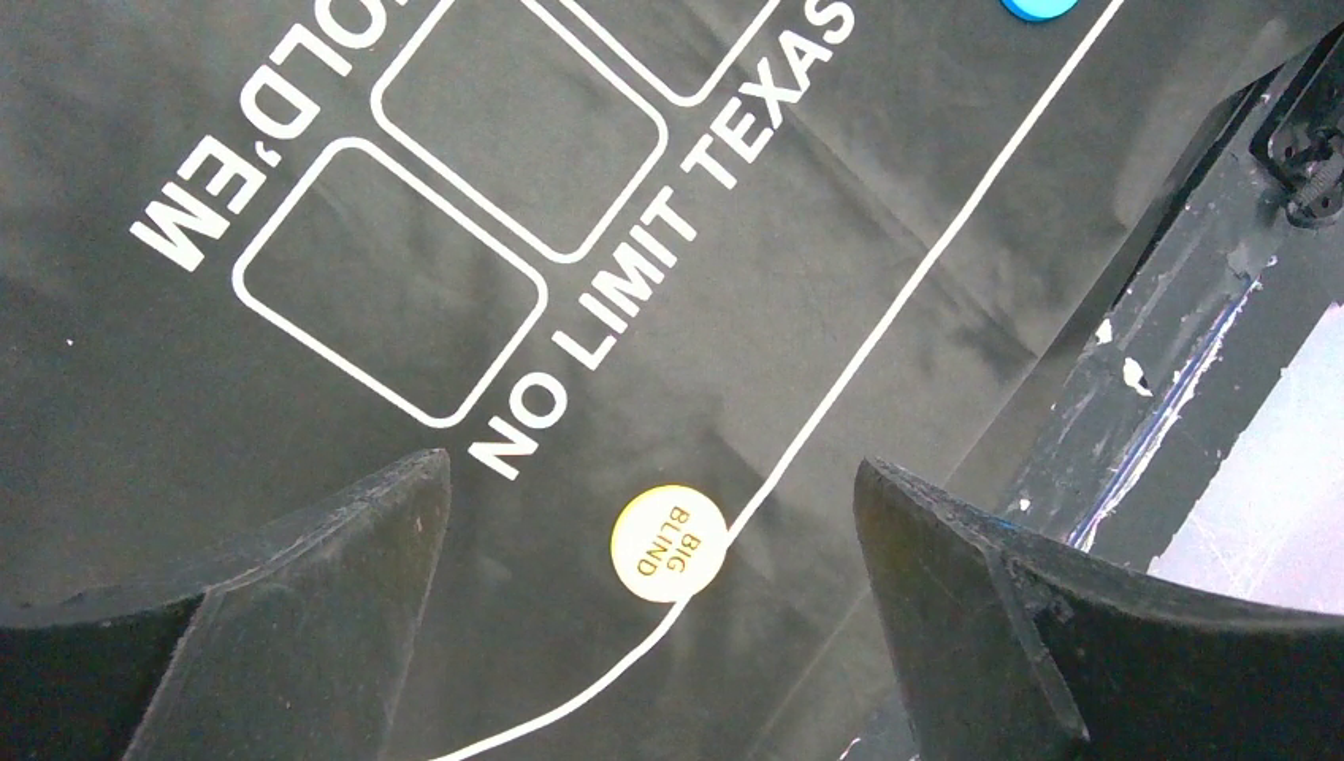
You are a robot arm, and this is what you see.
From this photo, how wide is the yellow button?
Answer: 2.1 inches.
